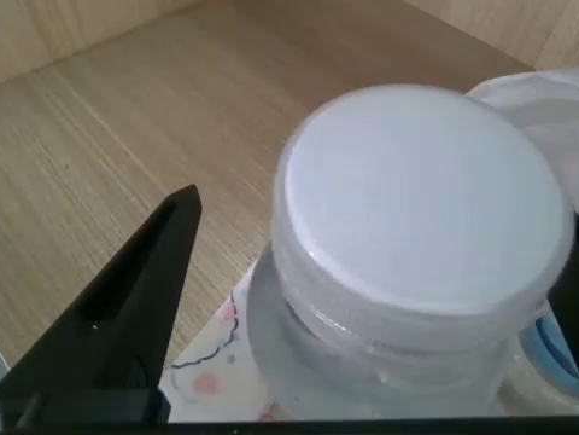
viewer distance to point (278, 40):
0.330 meters
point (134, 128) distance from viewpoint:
0.279 meters
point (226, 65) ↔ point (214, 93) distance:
0.033 meters
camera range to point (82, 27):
0.343 meters
